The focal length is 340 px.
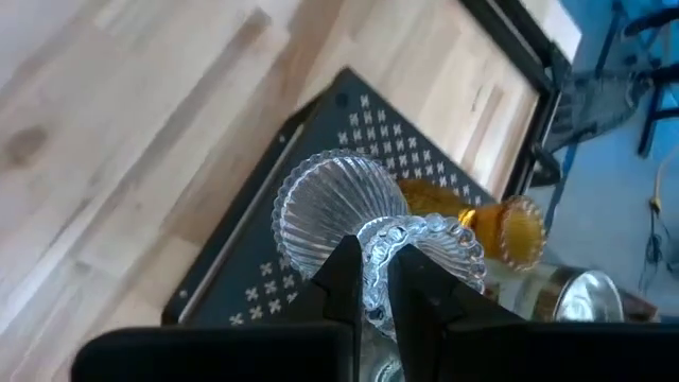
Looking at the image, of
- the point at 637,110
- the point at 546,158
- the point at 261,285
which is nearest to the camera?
the point at 261,285

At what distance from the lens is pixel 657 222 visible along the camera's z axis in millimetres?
2524

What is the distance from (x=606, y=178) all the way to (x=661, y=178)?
792 millimetres

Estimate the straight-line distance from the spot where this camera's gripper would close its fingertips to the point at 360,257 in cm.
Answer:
2.2

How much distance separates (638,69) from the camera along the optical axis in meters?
2.404

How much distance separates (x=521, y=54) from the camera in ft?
1.676

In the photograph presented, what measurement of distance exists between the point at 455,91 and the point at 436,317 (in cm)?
45.4

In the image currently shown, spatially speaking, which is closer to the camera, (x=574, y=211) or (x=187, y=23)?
(x=187, y=23)

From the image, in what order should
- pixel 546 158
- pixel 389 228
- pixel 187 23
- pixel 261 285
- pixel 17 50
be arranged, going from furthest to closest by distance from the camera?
pixel 546 158 → pixel 187 23 → pixel 17 50 → pixel 261 285 → pixel 389 228

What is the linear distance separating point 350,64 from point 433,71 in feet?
0.407

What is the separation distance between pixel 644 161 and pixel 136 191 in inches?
126.43

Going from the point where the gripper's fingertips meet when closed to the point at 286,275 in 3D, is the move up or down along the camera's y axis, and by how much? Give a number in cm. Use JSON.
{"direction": "down", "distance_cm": 3.1}

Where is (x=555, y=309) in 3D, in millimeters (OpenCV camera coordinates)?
(114, 64, 187)

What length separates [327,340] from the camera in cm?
3.5

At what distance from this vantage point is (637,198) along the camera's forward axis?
7.879ft

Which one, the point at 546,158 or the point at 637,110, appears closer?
the point at 546,158

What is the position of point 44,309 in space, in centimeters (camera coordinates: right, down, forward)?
(-22.6, 8.8, 25.6)

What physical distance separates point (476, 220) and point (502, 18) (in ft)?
1.411

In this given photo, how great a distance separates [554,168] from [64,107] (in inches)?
23.54

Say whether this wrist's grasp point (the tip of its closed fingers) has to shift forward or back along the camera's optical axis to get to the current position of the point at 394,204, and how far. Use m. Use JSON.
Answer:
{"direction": "forward", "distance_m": 0.036}

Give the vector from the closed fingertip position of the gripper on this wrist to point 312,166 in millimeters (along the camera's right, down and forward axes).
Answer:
(-26, -30, 47)

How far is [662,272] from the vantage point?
2.528 m

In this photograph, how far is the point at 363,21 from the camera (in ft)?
1.313

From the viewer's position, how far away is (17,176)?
0.251 metres

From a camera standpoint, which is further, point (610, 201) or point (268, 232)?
point (610, 201)

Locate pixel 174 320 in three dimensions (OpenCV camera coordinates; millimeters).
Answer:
(-147, 110, 292)

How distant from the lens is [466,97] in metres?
0.475
